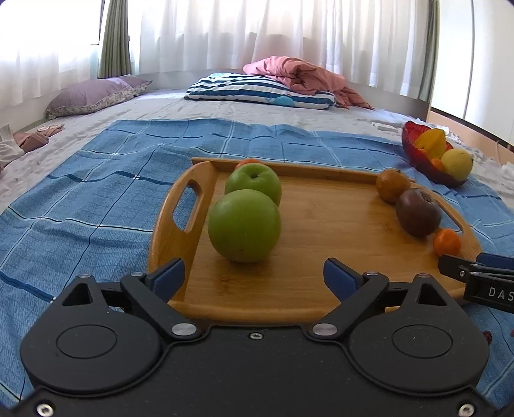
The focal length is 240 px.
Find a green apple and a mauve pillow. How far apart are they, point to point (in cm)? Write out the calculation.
Green apple: at (243, 226), depth ≈ 17.4 cm
Mauve pillow: at (86, 97), depth ≈ 84.6 cm
Gap in the image plane ≈ 94.5 cm
Depth gap = 84.6 − 17.4 = 67.2 cm
Total distance = √(gap in the image plane² + depth gap²) = √(94.5² + 67.2²) = 116.0 cm
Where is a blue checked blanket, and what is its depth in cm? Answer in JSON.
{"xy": [90, 216], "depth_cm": 23.2}
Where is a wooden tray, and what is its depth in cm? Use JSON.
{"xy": [334, 213], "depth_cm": 27.8}
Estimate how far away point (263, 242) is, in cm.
18.2
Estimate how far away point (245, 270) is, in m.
0.197
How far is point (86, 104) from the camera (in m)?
0.830
